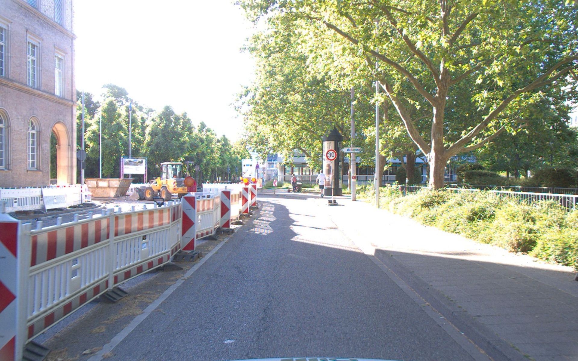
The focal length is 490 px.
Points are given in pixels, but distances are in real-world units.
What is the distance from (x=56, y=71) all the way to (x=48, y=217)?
459 inches

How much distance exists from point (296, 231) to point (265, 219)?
423 cm

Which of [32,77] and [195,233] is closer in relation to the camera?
[195,233]

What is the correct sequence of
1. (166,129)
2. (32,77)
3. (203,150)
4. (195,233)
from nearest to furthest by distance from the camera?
1. (195,233)
2. (32,77)
3. (166,129)
4. (203,150)

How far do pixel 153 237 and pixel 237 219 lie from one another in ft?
30.1

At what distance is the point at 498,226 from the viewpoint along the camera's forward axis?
10.5 meters

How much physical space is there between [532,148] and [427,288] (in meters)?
24.1

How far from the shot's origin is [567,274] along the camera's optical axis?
701 cm

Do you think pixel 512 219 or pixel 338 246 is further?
pixel 338 246

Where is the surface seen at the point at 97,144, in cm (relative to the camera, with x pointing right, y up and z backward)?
(-2254, 360, -5583)

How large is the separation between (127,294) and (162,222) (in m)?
1.74

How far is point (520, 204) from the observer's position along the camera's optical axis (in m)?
11.6

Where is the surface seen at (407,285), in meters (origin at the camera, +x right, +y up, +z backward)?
(1.72, -1.56, -7.36)

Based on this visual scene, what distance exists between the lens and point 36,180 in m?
26.5

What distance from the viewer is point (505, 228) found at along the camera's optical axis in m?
9.78

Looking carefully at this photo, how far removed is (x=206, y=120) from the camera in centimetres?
7670

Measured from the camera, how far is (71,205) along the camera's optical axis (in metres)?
25.4

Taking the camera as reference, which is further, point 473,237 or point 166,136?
point 166,136

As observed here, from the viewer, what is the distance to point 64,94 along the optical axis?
29993mm

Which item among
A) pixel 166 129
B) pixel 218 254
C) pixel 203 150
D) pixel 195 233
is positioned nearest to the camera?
pixel 218 254

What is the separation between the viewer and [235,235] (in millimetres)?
13645

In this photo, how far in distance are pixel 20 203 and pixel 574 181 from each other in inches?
943

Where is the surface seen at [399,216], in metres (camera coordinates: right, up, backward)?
(3.91, -1.35, -17.89)
